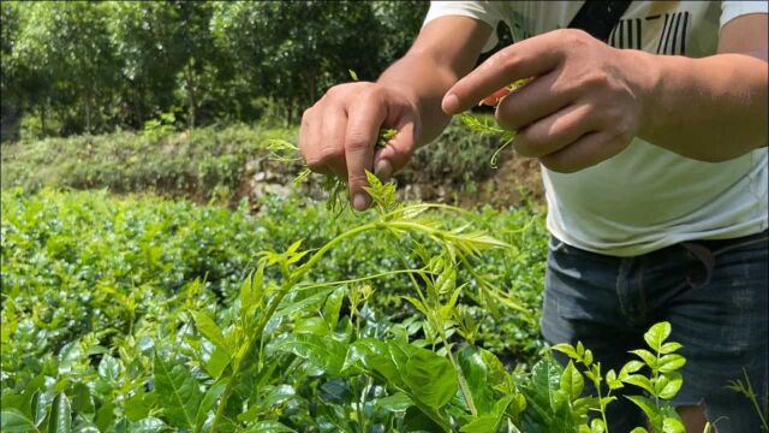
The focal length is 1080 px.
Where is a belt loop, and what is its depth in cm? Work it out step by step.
Position in the image: (703, 259)
Edges: (697, 243), (705, 284)
Size in the image = sqrt((705 - 697)^2 + (284 - 243)^2) = 42 px
Actual size: about 5.0 cm
Depth = focal length * actual size / size in the image = 1080 * 5.0 / 42 = 128.6 cm
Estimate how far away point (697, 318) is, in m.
1.320
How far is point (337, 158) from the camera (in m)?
0.945
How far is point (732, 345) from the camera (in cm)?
130.7
